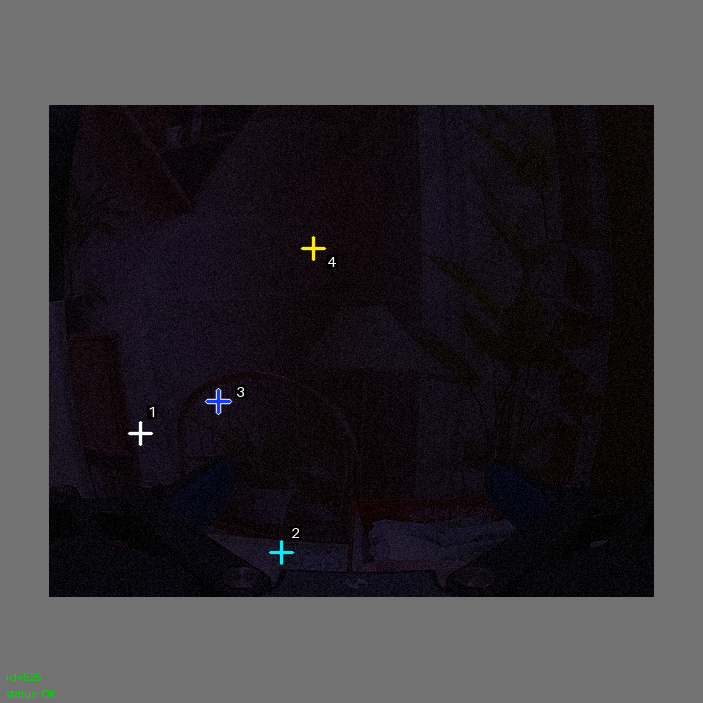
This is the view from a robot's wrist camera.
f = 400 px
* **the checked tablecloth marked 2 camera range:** 66.3 cm.
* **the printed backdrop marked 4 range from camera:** 75.8 cm.
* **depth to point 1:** 84.1 cm.
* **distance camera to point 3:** 81.8 cm.
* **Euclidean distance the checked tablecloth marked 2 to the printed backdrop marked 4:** 59.4 cm.
